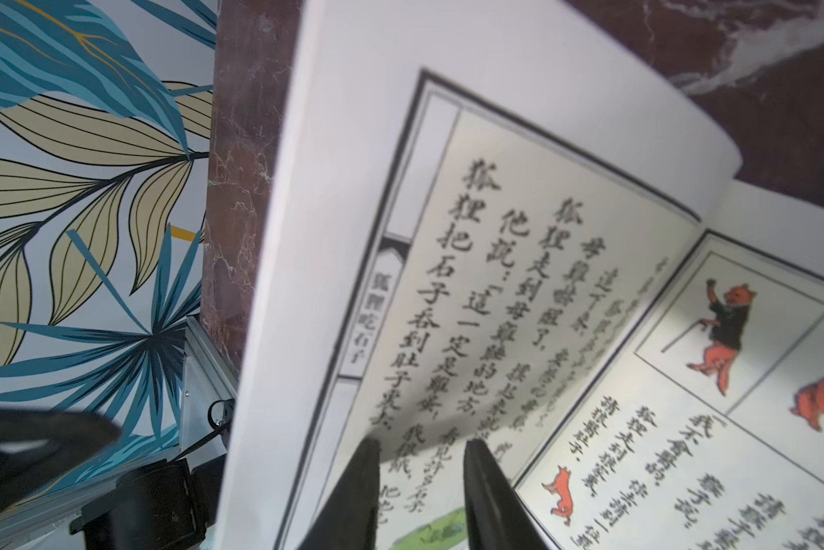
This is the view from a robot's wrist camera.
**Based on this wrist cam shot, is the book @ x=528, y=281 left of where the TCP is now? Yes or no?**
No.

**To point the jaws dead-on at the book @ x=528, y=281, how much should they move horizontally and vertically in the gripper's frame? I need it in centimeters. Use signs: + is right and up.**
[3, 5]

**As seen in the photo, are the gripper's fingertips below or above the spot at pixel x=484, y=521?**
Above.

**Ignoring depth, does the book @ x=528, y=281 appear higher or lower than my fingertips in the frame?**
Higher.

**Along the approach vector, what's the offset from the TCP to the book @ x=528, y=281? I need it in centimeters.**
1

